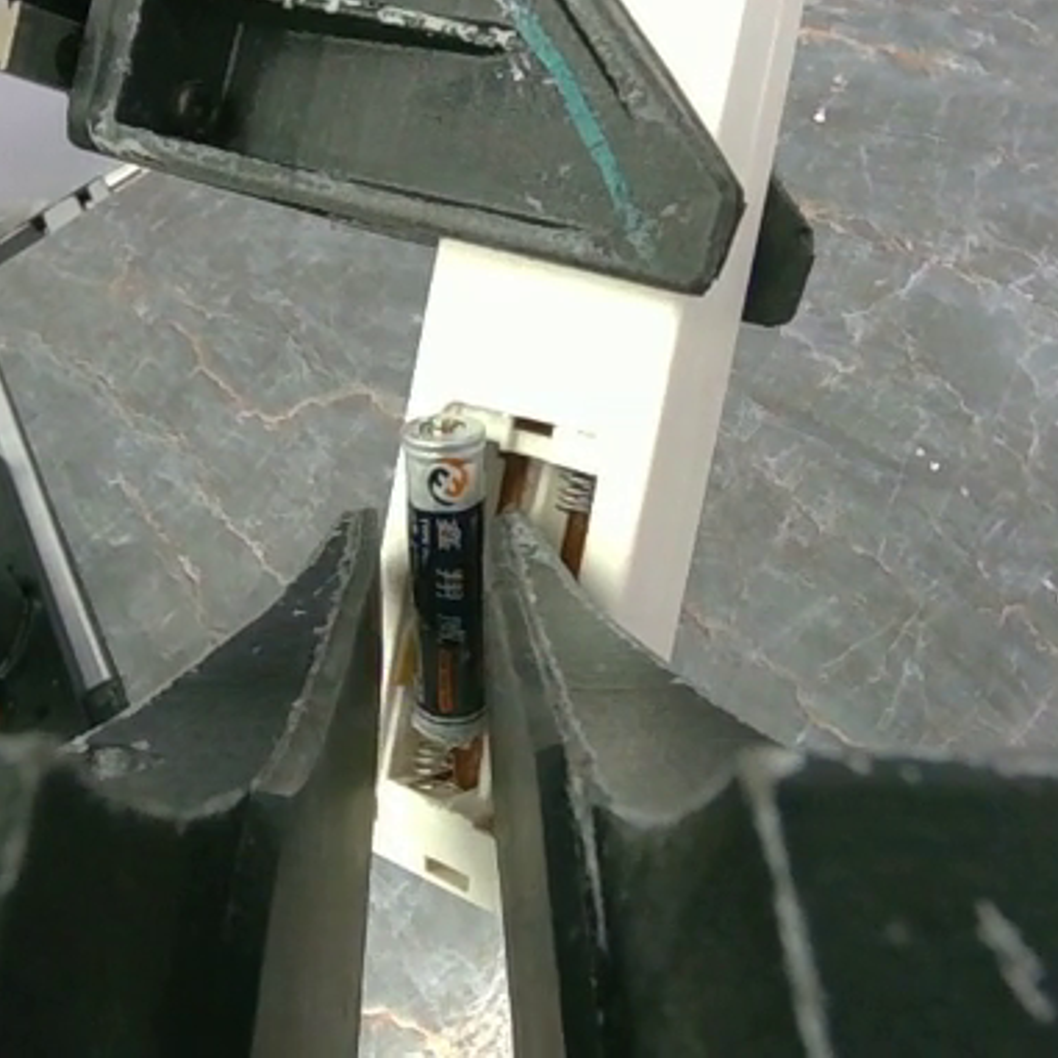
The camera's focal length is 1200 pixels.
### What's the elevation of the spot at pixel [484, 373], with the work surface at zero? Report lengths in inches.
around 10.7 inches

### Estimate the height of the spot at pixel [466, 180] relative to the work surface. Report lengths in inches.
around 11.4 inches

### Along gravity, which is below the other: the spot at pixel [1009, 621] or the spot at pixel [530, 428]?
the spot at pixel [1009, 621]

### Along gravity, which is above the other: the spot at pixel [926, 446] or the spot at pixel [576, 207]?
the spot at pixel [576, 207]

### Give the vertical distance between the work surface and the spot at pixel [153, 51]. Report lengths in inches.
around 11.9 inches

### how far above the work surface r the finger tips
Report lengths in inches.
around 10.2 inches

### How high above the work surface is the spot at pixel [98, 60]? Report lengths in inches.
around 12.0 inches

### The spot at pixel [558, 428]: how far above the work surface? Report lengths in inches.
around 10.6 inches

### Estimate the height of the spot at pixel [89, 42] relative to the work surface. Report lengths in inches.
around 12.0 inches

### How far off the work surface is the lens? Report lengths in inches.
around 15.1 inches

